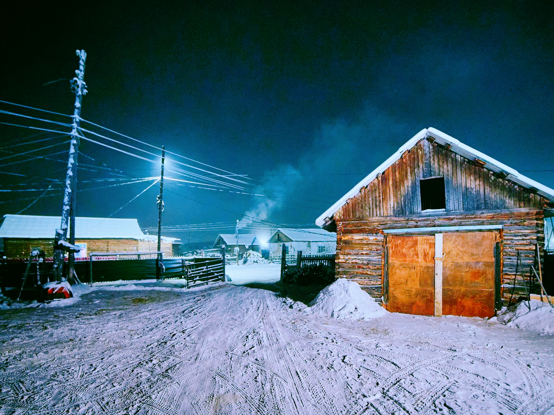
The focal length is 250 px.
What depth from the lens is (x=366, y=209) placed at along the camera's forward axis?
32.3ft

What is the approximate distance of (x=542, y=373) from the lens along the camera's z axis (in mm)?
4579

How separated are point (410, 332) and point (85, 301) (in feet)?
42.5

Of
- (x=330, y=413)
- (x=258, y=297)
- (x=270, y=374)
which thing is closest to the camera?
(x=330, y=413)

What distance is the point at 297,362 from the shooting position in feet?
17.1

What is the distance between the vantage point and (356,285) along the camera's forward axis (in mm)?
9550

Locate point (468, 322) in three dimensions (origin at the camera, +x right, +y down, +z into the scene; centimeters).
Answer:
(599, 361, 776)

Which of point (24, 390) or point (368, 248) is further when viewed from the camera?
point (368, 248)

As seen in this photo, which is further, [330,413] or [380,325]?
[380,325]

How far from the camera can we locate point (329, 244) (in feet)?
164

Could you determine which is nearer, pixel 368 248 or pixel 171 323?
pixel 171 323

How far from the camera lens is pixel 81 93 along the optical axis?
1322 cm

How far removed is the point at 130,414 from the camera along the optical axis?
3486mm

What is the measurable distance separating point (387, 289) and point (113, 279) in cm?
1661

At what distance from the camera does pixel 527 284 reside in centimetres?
770

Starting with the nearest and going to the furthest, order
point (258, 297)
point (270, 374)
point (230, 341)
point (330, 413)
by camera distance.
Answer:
1. point (330, 413)
2. point (270, 374)
3. point (230, 341)
4. point (258, 297)

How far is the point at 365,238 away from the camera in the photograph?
32.3 feet

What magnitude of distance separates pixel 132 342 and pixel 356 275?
25.2ft

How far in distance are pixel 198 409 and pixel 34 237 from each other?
40345 millimetres

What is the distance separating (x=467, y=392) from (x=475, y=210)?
20.7ft

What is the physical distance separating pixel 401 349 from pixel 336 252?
4.81 metres

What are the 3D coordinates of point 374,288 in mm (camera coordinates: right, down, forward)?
(3733, 3126, 9565)

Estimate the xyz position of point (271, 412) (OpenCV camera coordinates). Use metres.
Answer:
(-0.08, 2.94, 3.58)
